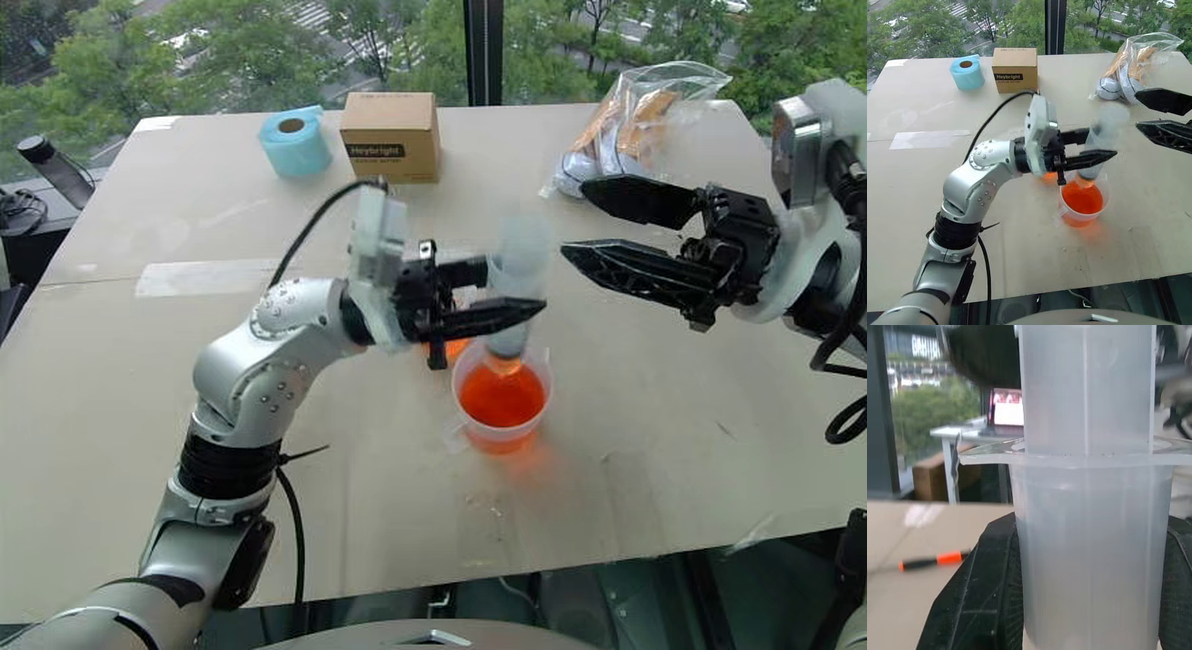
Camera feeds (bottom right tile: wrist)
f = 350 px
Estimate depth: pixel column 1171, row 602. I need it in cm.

7.3 centimetres

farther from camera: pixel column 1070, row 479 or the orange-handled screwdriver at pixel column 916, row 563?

the orange-handled screwdriver at pixel column 916, row 563

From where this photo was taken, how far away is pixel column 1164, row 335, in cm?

21.1 centimetres

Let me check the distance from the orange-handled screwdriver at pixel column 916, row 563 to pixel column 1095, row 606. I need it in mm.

426 millimetres

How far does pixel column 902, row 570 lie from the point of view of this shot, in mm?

462 millimetres

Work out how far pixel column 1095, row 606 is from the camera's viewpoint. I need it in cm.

7.9 centimetres

